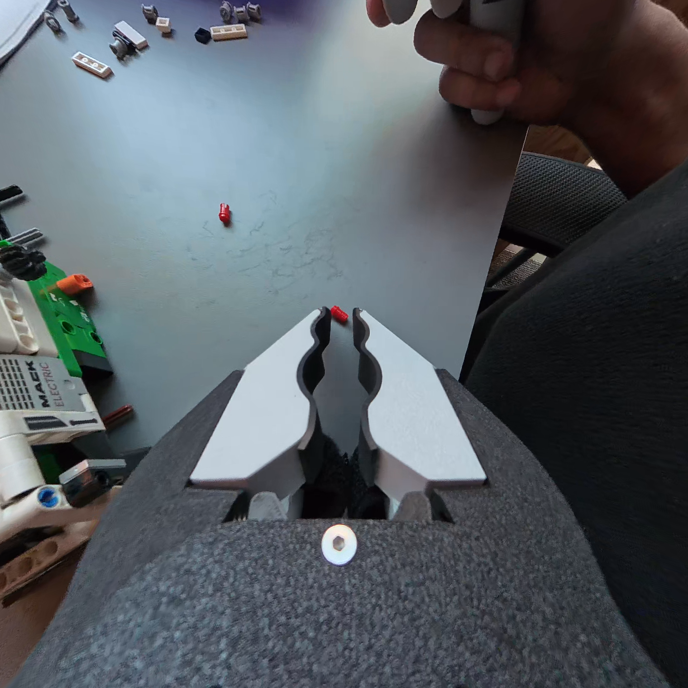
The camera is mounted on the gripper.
The truck model seen at 41,387 sits 9.9 centimeters from the camera.
From the look of it, the point at 364,353 is 10.5 centimeters from the camera.
Measured from the camera, the chair seen at 558,201 is 24.1 centimeters away.
The distance separating the small red pin seen at 339,314 and the grey table seen at 260,130 is roughly 13.7 centimeters.
The distance from the camera to the point at 66,589 is 12.2 centimeters.
